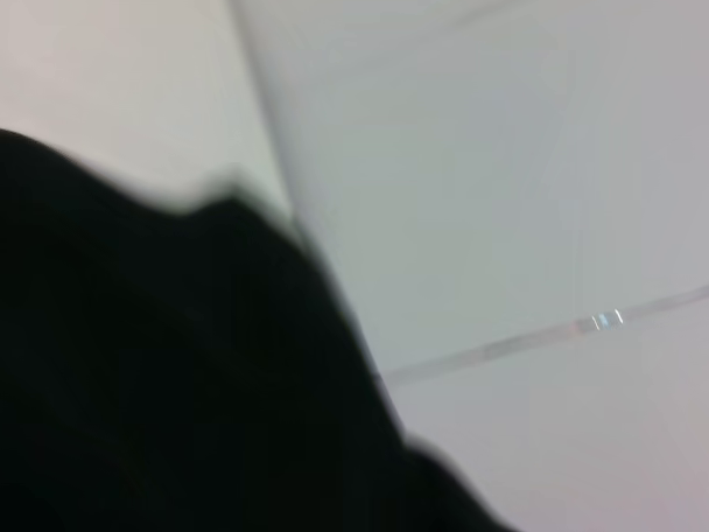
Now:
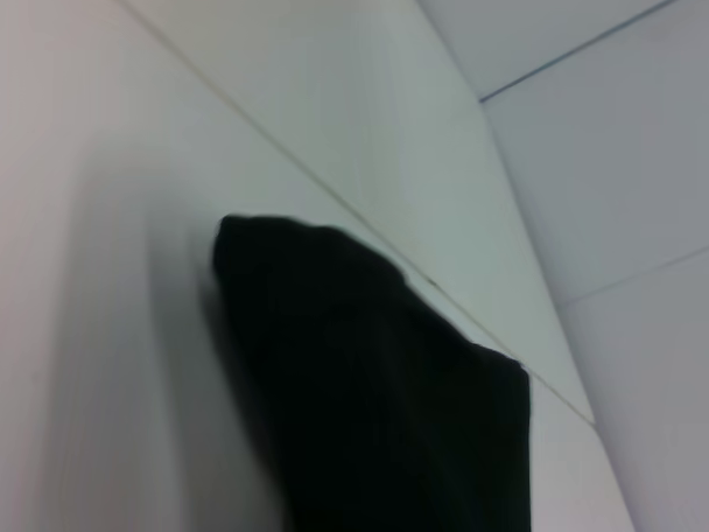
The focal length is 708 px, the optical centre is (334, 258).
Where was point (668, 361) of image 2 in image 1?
[355, 168]
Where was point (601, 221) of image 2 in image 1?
[296, 5]
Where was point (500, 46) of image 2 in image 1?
out of view
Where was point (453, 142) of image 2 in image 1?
out of view
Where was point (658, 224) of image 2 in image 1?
[354, 12]
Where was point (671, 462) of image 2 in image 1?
[350, 273]
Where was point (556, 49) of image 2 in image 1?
out of view
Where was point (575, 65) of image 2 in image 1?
out of view
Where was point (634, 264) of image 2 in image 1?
[328, 59]
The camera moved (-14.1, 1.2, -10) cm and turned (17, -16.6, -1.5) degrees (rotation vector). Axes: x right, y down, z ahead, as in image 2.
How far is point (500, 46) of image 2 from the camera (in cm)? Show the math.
Same point in image 1: out of view, so can't triangulate
Depth by eye ~ 98.5 cm
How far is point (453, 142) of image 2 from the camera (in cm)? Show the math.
Same point in image 1: out of view, so can't triangulate
Depth by eye ~ 76.2 cm
